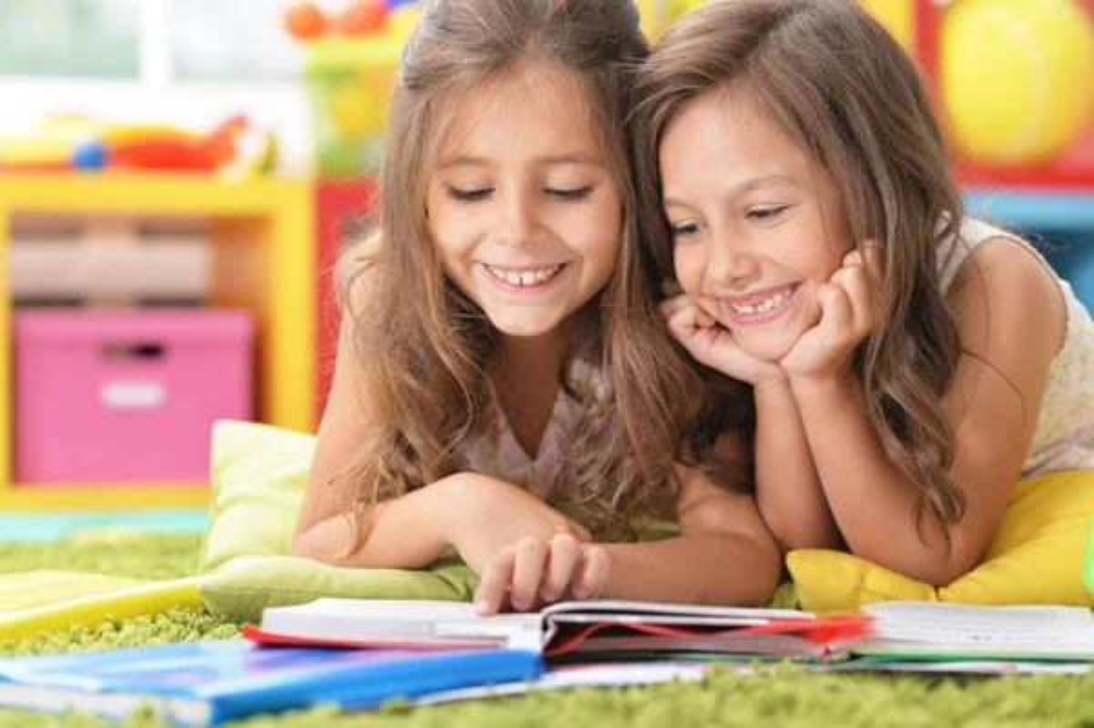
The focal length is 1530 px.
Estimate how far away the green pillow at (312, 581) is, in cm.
119.0
